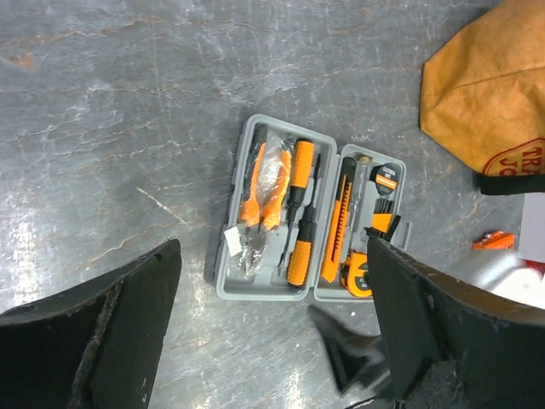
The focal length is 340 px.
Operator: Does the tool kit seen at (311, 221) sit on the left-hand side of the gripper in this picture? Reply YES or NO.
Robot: NO
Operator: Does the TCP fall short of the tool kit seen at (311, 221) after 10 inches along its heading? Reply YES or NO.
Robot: NO
